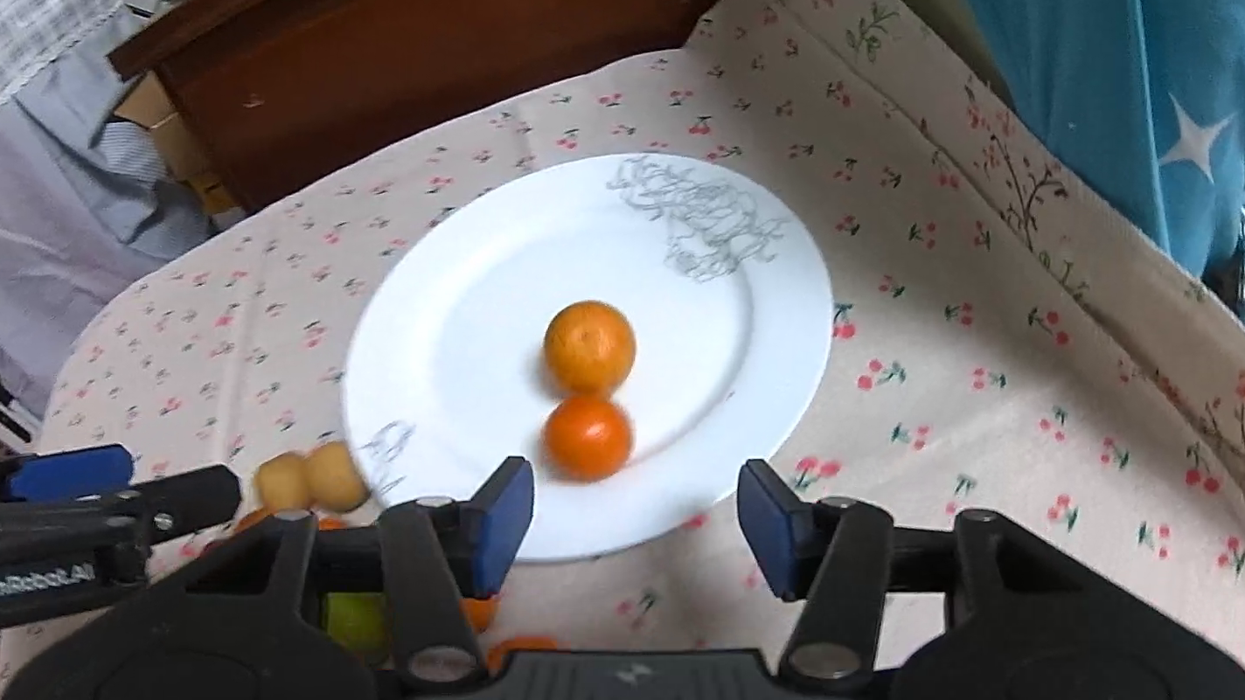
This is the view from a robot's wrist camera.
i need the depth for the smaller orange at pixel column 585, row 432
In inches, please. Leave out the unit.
8.1

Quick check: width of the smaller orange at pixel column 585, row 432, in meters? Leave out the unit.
0.029

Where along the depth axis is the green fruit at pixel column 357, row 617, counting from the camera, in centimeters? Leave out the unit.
18.3

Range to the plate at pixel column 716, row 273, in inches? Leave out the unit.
10.7

